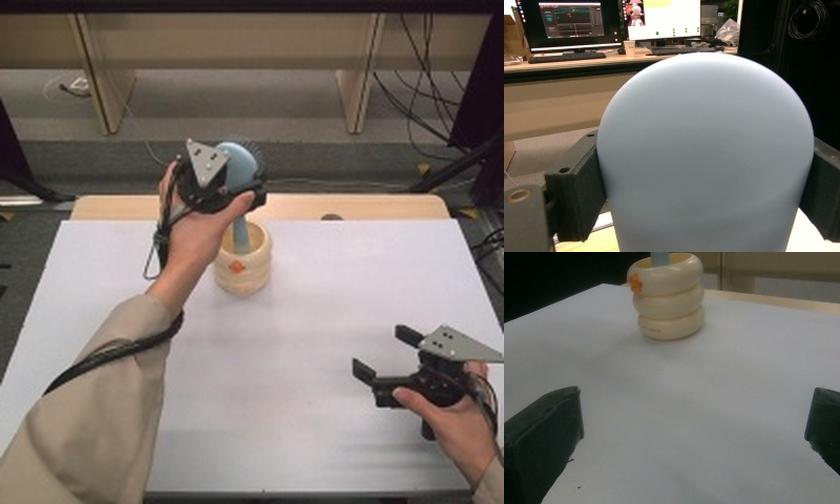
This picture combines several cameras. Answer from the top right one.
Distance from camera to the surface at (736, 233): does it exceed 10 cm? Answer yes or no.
No.
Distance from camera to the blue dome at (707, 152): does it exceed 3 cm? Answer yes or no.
Yes.
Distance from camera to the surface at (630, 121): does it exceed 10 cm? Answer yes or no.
No.
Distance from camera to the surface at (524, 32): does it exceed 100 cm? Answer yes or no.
Yes.
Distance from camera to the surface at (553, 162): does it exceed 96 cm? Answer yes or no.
Yes.
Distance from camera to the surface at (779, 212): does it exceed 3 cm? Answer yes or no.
Yes.
